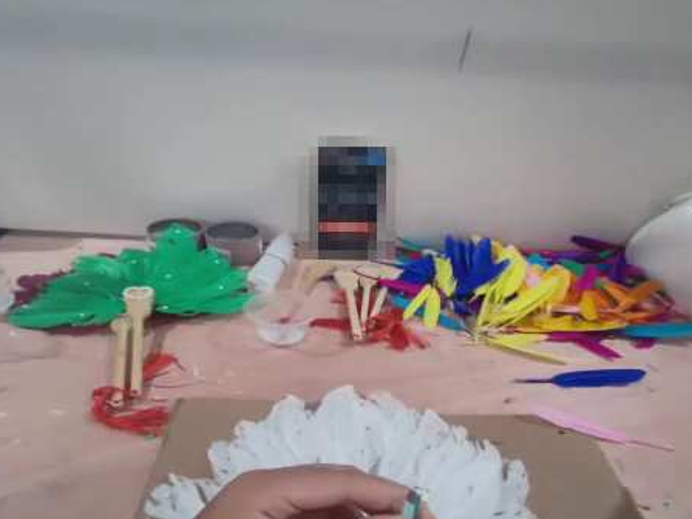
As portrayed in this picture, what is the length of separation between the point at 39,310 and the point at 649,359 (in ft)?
1.93

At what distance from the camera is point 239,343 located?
1.449 ft

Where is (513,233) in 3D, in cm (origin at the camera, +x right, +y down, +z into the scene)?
(21.5, -4.0, 66.1)

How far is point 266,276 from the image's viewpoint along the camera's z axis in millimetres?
545

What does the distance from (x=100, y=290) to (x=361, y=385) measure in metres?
0.28

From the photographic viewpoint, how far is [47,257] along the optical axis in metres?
0.58

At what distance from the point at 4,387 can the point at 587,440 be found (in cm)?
45.9

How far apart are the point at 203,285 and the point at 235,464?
0.26 metres

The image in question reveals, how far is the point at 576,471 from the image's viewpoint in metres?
0.32

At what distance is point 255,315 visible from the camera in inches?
18.99

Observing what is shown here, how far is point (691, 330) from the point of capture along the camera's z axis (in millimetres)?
503

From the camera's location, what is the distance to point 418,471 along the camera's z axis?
29.1cm

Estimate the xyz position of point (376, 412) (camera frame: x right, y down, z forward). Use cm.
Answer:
(2.3, 15.0, 34.4)

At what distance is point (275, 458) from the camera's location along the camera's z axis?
11.85 inches

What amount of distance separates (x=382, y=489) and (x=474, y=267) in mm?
429

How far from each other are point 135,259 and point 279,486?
42.0 centimetres

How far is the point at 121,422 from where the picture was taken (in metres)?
0.34

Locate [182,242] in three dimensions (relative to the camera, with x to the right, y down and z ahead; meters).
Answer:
(-0.183, -0.022, 0.561)
